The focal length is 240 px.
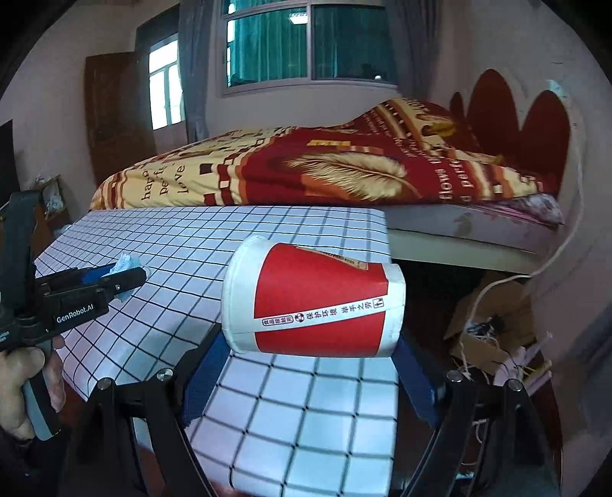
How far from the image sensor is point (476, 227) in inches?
21.07

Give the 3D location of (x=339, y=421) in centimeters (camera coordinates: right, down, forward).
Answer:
(2.7, 13.9, 17.3)

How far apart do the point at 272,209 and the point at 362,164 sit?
0.26 meters

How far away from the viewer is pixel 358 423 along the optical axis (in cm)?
17.0

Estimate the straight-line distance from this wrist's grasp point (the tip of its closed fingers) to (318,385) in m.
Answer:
0.11

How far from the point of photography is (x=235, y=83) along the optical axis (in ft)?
5.41

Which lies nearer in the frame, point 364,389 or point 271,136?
point 364,389

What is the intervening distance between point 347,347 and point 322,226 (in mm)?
384

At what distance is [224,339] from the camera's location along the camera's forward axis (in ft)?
0.32

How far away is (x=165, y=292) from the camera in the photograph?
322mm

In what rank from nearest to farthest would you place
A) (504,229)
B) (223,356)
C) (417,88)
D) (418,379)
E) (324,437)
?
(418,379), (223,356), (324,437), (504,229), (417,88)

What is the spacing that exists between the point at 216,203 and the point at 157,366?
1.626 feet

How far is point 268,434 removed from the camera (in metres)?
0.16

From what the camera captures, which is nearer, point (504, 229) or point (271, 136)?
point (504, 229)

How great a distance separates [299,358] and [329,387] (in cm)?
4.6

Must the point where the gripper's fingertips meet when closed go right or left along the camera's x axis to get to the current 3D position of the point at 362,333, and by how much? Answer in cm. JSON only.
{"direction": "right", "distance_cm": 2.2}

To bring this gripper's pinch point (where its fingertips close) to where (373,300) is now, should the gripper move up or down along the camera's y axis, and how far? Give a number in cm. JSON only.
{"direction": "up", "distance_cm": 2.1}

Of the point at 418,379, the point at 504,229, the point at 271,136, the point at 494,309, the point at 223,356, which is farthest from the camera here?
the point at 271,136

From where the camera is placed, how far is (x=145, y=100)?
5.761 feet

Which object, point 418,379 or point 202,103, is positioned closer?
point 418,379

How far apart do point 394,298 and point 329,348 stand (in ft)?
0.12

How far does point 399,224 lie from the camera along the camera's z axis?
58.7 cm

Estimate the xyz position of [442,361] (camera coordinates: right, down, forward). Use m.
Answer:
(0.442, 0.323, 0.638)

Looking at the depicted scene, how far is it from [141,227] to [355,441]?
0.67 metres

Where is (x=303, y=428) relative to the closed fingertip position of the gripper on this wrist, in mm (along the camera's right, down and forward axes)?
(-6, 108, 40)

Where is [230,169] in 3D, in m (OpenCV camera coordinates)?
(-0.217, -0.260, 0.585)

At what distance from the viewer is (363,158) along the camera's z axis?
566 millimetres
